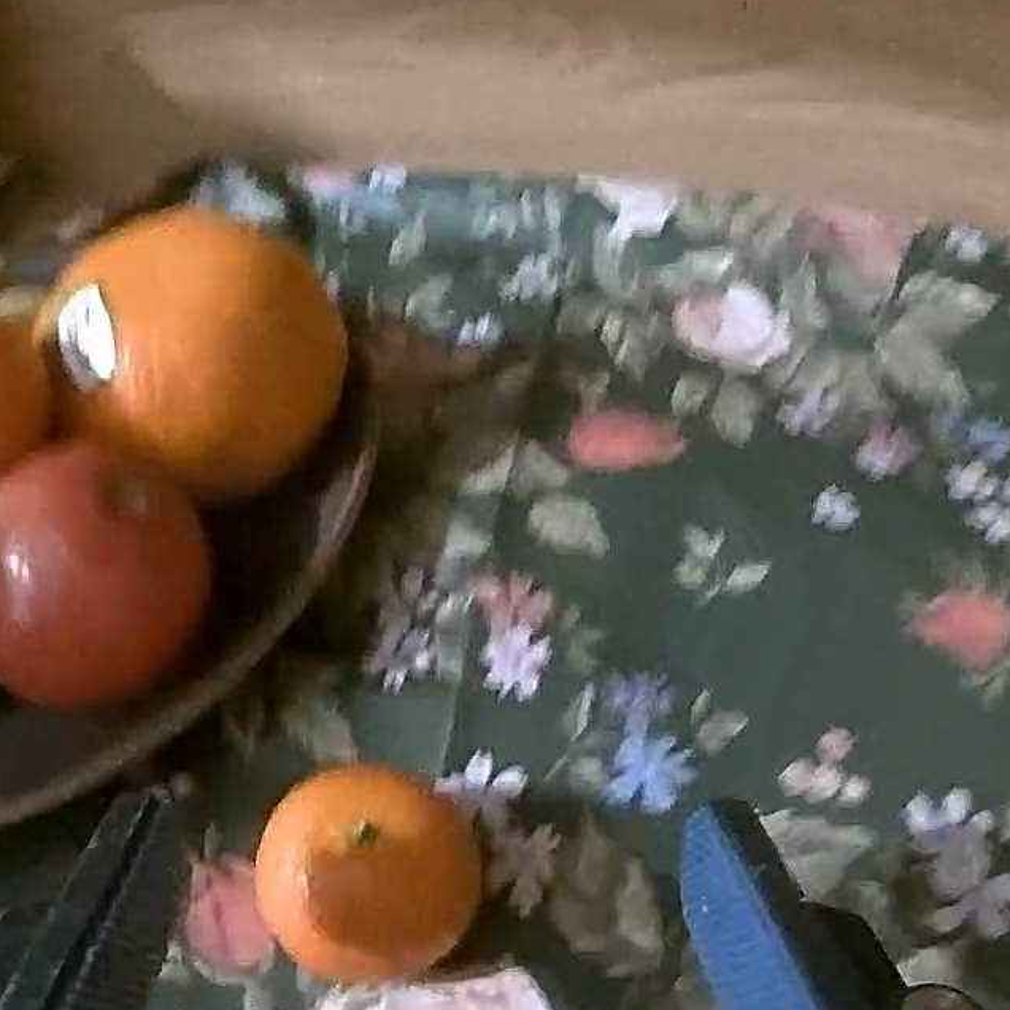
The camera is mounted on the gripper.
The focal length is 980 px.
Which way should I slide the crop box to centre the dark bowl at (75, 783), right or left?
Left.
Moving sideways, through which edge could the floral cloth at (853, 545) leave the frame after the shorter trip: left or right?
Right.
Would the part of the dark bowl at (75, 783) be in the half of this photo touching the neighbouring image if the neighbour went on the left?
Yes.
